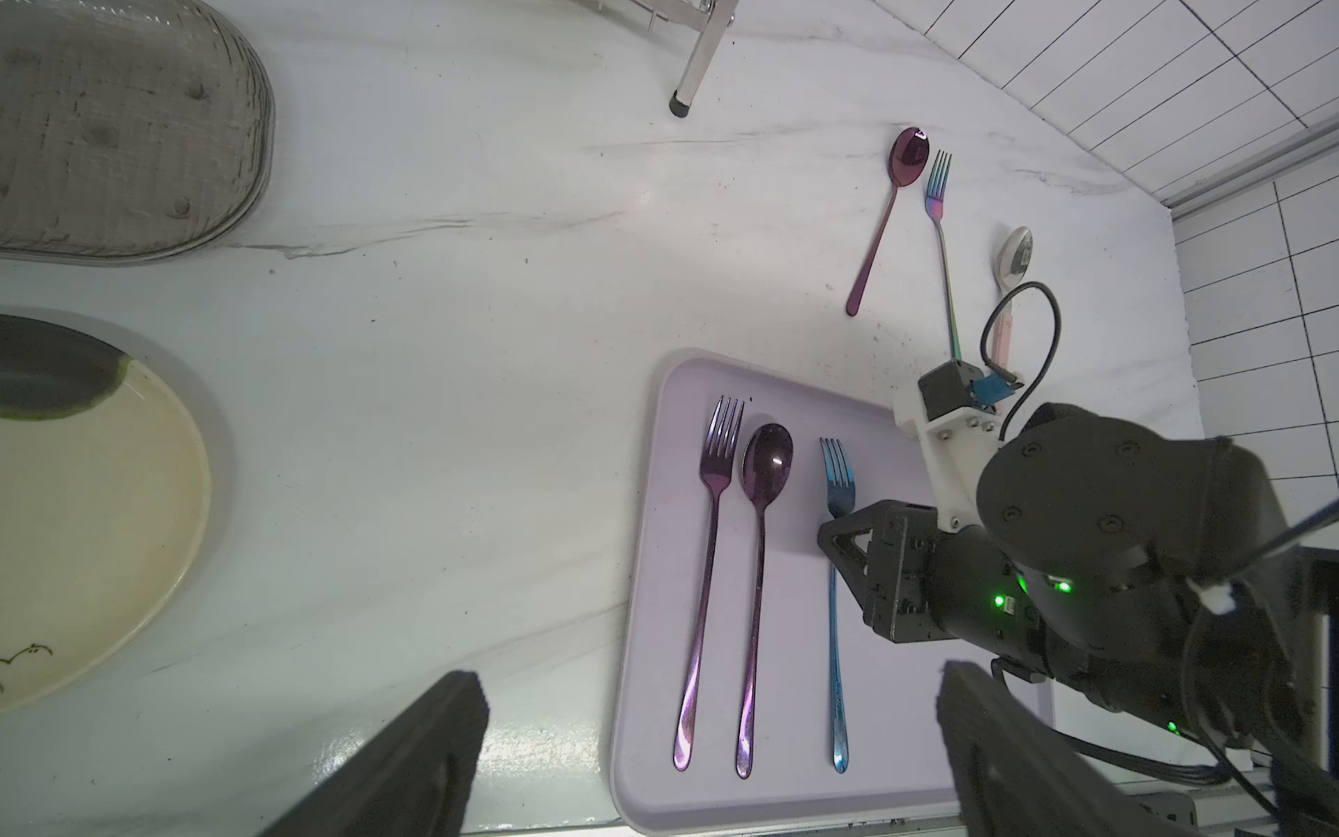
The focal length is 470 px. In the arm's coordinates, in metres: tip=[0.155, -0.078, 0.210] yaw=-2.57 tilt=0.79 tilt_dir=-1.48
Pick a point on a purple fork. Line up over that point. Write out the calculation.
Purple fork: pixel (713, 464)
Where the gripper would land: (539, 579)
Error right in the picture ≈ 0.110 m
Error up in the picture ≈ 0.066 m
Picture right, in the arm's axes = (cos(yaw), sin(yaw)) = (cos(-2.57), sin(-2.57)) = (-0.841, -0.541)
Picture up, in the arm's axes = (-sin(yaw), cos(yaw)) = (0.541, -0.841)
Move = error right × picture right + error up × picture up = 0.110 × (-0.841, -0.541) + 0.066 × (0.541, -0.841) = (-0.057, -0.115) m
New position = tip + move = (0.155, -0.078) + (-0.057, -0.115) = (0.098, -0.193) m
Distance to move = √((-0.057)² + (-0.115)²) = 0.128 m
Already lined up (within 0.02 m)? 0.128 ≥ 0.02, so no
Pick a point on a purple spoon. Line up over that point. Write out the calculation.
Purple spoon: pixel (764, 464)
Where the gripper would land: (539, 579)
Error right in the picture ≈ 0.142 m
Error up in the picture ≈ 0.066 m
Picture right, in the arm's axes = (cos(yaw), sin(yaw)) = (cos(-2.57), sin(-2.57)) = (-0.841, -0.541)
Picture up, in the arm's axes = (-sin(yaw), cos(yaw)) = (0.541, -0.841)
Move = error right × picture right + error up × picture up = 0.142 × (-0.841, -0.541) + 0.066 × (0.541, -0.841) = (-0.084, -0.132) m
New position = tip + move = (0.155, -0.078) + (-0.084, -0.132) = (0.071, -0.210) m
Distance to move = √((-0.084)² + (-0.132)²) = 0.156 m
Already lined up (within 0.02 m)? 0.156 ≥ 0.02, so no
